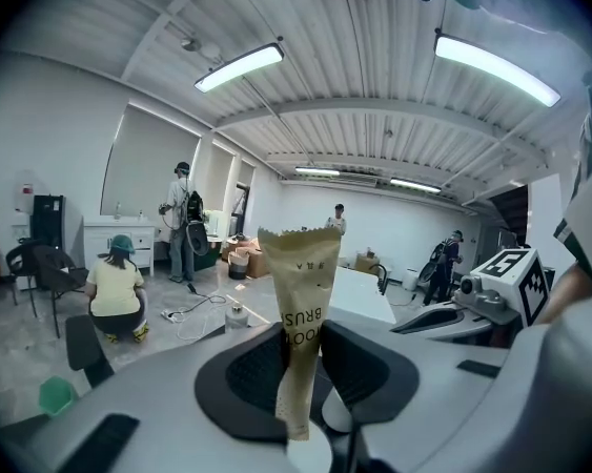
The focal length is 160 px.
range to the paper-wrapped toothbrush at pixel (303, 295) ... 0.3 ft
the spot at (267, 293)/the spot at (229, 230) farther from lens ... The spot at (229, 230)
farther from lens, the spot at (191, 170) or the spot at (365, 208) ... The spot at (365, 208)
the paper-wrapped toothbrush at pixel (303, 295)–the spot at (191, 170) distance ... 11.9 ft
line length the spot at (267, 293) to the spot at (251, 169) ... 11.7 ft
the spot at (404, 243)/the spot at (212, 126) farther from lens ... The spot at (404, 243)
the spot at (251, 169) range from camera ... 14.3 ft
